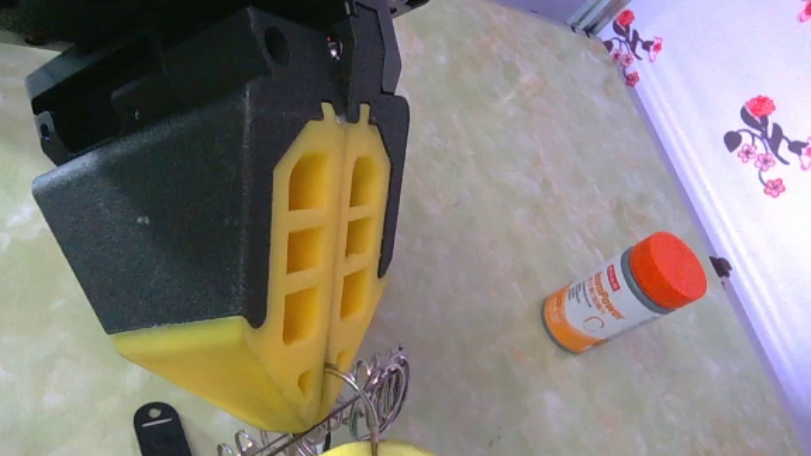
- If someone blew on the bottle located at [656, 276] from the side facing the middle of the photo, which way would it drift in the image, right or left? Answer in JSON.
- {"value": "right"}
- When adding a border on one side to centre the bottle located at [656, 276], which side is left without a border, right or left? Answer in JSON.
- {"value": "left"}
